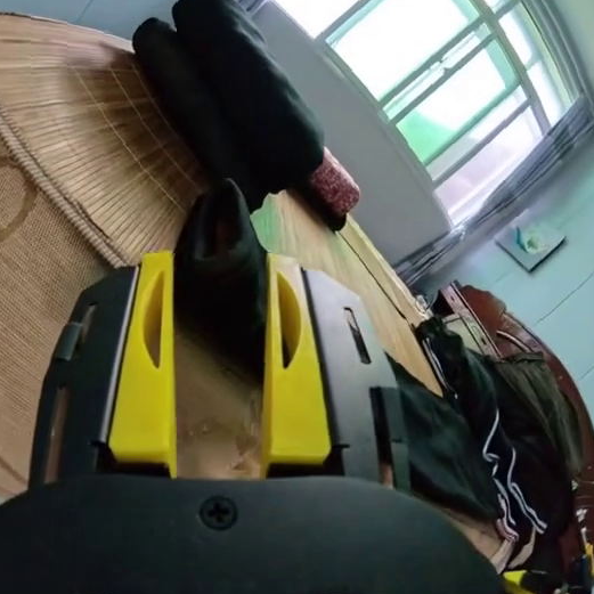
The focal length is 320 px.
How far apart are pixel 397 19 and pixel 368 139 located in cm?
101.6

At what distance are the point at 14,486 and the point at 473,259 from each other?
3374mm

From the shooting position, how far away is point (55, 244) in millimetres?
134

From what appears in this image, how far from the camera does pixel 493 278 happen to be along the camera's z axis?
2.645 metres

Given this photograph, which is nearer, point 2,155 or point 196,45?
point 2,155

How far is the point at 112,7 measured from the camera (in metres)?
0.973

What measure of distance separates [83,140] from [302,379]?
0.681 ft

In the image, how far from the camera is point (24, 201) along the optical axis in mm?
122

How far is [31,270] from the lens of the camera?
0.419 ft

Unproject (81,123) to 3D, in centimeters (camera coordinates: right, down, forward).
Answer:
(-14.7, -12.2, 16.9)

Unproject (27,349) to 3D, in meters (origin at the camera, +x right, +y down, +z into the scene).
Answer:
(-0.138, 0.032, 0.129)

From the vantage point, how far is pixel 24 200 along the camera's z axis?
12.2 centimetres

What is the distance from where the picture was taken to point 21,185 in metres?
0.120

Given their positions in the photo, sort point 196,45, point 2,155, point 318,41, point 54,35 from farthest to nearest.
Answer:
point 318,41, point 196,45, point 54,35, point 2,155

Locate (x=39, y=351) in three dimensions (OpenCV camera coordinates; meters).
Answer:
(-0.133, 0.033, 0.132)

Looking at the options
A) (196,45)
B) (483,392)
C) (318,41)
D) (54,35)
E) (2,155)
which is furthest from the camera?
(318,41)

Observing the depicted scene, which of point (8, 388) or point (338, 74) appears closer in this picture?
point (8, 388)

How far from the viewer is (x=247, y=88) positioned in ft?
1.040

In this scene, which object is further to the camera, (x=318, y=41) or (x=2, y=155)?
(x=318, y=41)

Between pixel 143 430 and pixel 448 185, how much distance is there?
10.658ft

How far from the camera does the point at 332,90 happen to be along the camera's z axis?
2124 millimetres

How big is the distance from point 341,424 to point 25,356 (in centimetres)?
16.0

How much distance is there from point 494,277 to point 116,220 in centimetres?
309.7
